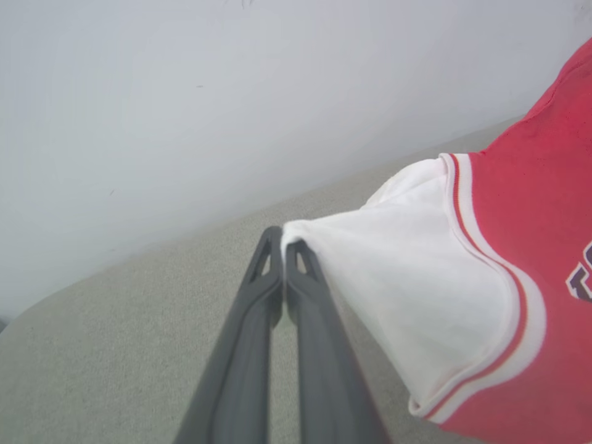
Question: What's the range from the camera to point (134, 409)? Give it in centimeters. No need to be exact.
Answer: 25 centimeters

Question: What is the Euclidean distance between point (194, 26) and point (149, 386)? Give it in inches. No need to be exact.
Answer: 18 inches

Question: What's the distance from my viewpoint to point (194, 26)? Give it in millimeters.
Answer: 428 millimeters

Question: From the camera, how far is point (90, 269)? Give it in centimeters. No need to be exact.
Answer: 60 centimeters

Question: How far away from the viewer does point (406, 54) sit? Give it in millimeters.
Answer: 532 millimeters

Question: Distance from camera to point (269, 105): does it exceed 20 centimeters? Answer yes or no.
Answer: yes

